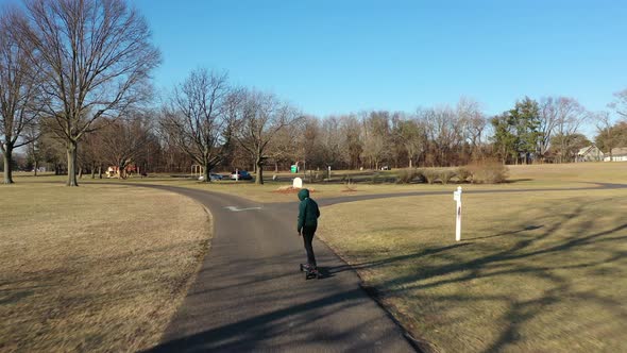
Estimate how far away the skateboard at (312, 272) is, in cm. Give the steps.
Edge pixels: (300, 271), (320, 271)
Physical size ≈ 31.3 cm
Size in pixels = 320 − 300 = 20 px
Focal length ≈ 400 px
Distance = focal length × physical size ÷ size in pixels = 400 × 31.3 ÷ 20 = 626.0 cm
